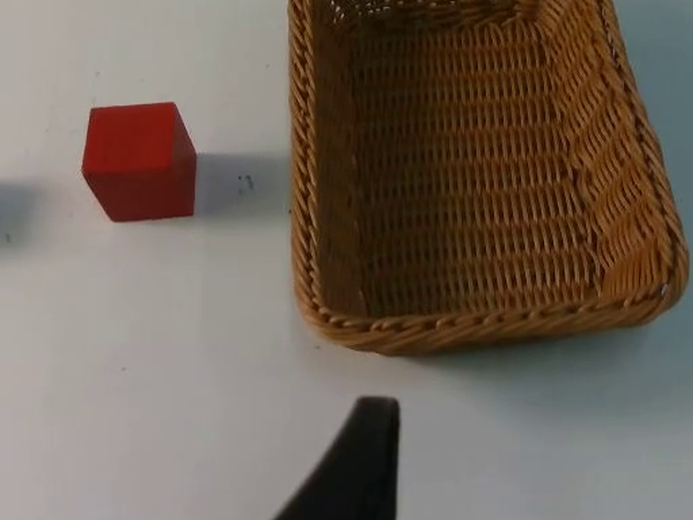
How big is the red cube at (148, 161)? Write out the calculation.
Real span ≈ 7.0 cm
Edge pixels: (82, 166), (196, 158)
Span in the image = √((196 - 82)² + (166 - 158)²) = 114 px
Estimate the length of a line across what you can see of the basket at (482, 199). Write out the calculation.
Real span ≈ 19.8 cm
Edge pixels: (293, 152), (648, 123)
Span in the image = √((648 - 293)² + (152 - 123)²) = 356 px
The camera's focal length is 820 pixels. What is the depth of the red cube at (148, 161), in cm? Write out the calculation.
Distance from the camera = focal length × real span / span in the image = 820 × 7.0 / 114 = 50.4 cm
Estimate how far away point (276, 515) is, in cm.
41.5
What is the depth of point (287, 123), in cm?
55.1
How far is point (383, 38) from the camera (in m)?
0.586
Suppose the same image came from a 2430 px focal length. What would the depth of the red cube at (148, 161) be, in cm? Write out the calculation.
Distance from the camera = focal length × real span / span in the image = 2430 × 7.0 / 114 = 149.2 cm
